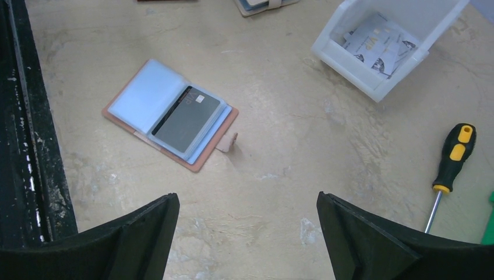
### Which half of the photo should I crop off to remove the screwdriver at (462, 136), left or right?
Right.

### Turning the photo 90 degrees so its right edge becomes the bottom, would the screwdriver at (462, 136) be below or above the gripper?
Below.

